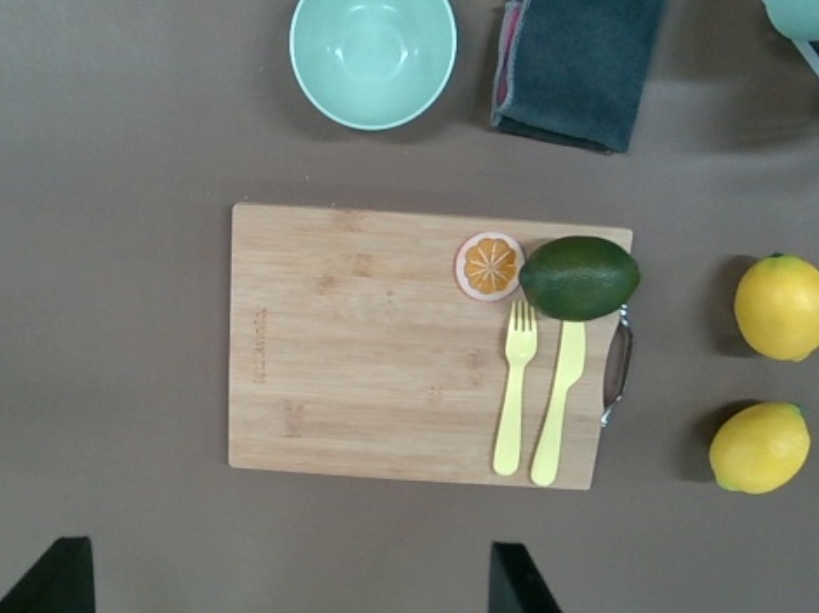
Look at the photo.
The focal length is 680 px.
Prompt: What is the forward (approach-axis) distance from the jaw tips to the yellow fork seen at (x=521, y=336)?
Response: about 398 millimeters

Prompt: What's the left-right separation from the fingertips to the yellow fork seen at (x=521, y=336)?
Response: 164 millimeters to the right

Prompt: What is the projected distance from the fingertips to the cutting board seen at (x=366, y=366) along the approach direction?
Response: about 417 millimeters

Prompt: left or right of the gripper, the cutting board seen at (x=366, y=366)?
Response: right

